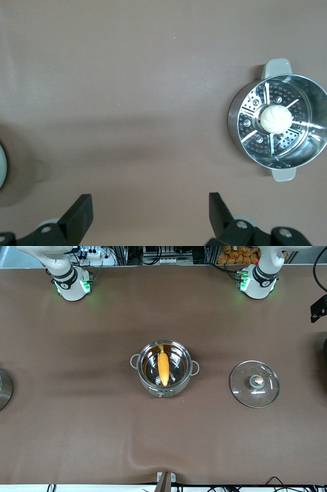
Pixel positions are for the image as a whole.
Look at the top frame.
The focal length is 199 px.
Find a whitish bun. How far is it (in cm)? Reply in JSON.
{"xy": [276, 118], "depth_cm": 51.4}
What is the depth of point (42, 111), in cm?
55.7
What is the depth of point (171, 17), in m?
0.52
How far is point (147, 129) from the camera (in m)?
0.56
